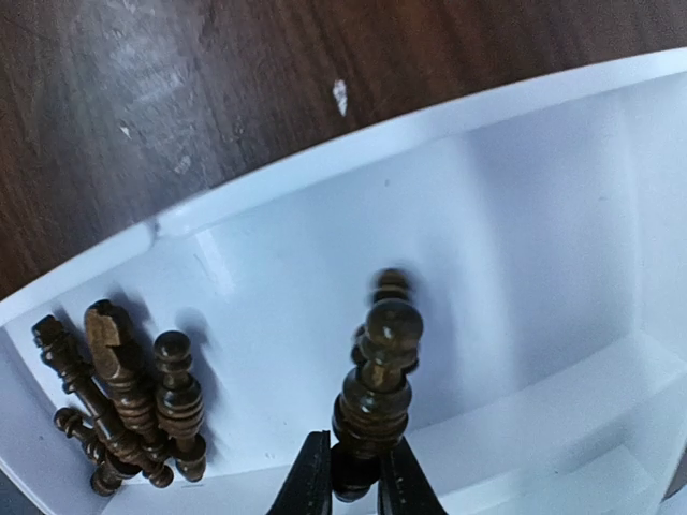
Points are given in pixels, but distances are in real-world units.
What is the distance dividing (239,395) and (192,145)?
8.1 centimetres

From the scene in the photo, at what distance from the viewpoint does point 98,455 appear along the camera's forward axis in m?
0.107

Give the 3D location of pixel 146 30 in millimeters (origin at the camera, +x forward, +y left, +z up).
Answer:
(80, 59, 65)

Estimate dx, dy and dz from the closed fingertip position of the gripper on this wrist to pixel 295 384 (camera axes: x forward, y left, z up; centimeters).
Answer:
(2.0, 1.9, 1.3)

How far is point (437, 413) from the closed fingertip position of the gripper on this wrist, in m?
0.041

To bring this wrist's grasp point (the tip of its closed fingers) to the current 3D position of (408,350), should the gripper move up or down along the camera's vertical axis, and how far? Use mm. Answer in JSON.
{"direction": "up", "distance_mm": 37}

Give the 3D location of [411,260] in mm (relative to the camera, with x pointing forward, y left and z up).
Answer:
(102, -18, -1)

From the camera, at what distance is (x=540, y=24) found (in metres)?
0.084

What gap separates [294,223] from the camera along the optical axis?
97 mm

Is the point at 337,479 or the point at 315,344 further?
the point at 315,344

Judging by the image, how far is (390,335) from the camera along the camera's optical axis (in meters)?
0.063

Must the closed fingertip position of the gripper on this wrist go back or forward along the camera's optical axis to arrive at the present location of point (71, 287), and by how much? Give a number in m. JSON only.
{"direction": "back", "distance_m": 0.032}

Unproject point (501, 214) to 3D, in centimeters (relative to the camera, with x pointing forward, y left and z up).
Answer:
(9.9, -4.4, 1.2)

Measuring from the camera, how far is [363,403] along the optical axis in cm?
6.8

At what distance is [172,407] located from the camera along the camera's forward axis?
97 millimetres

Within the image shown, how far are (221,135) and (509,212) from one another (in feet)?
0.276

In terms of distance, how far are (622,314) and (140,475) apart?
21.3 cm

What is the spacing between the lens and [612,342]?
0.116 meters

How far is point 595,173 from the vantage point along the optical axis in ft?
0.314

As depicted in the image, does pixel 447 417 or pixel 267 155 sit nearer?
pixel 267 155

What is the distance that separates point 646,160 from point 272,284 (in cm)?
12.6

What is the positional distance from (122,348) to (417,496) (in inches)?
3.67

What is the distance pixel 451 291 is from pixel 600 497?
14.4 cm

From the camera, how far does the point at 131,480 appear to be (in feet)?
0.411

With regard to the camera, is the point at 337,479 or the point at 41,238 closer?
the point at 337,479
